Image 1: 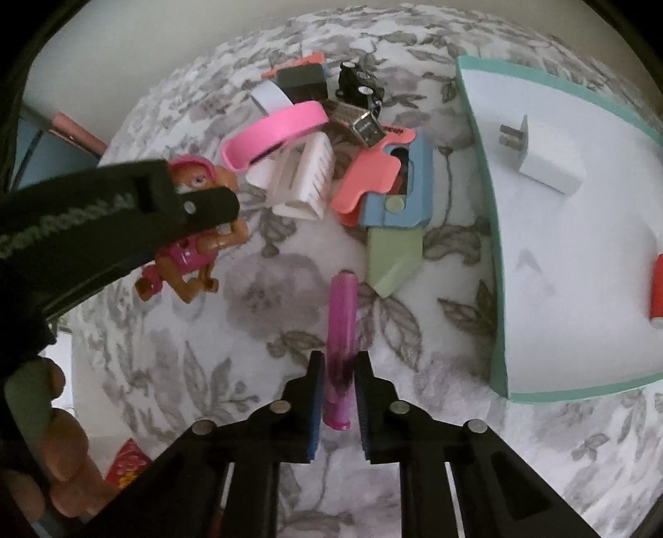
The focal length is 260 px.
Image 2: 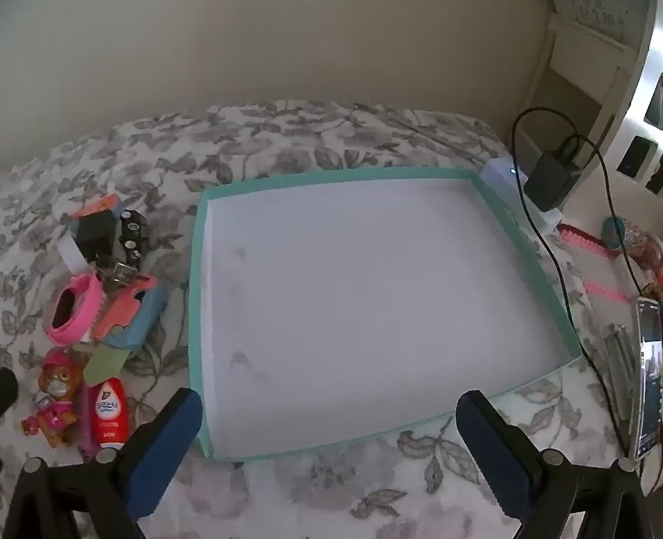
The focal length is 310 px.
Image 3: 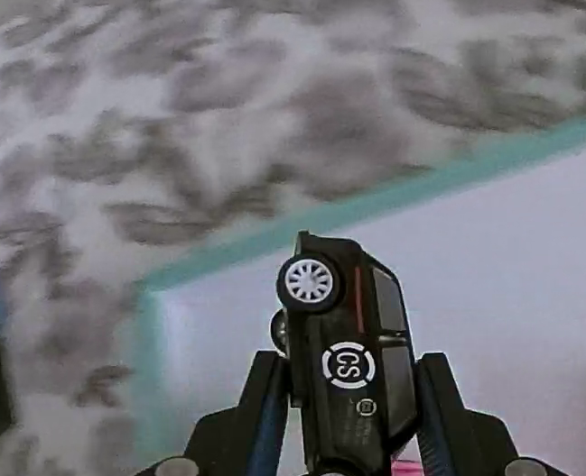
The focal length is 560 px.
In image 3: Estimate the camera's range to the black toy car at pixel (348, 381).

10.4 cm

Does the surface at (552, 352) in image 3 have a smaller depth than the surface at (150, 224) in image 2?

Yes

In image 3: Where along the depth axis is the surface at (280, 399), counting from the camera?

10.8 cm

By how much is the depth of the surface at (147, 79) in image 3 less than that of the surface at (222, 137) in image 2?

6.8 cm

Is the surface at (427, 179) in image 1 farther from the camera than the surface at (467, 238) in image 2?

No

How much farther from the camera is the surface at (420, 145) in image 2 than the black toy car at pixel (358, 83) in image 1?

25.9 cm

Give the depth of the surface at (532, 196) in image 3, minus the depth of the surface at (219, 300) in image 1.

2.6 cm

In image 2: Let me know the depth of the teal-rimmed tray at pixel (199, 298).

20.7 cm

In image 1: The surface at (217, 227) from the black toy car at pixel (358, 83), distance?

13.7 cm

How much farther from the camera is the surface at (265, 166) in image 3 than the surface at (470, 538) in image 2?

12.1 cm

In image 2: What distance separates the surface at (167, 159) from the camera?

35.3 cm

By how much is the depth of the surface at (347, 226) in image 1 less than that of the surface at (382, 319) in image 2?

7.9 cm

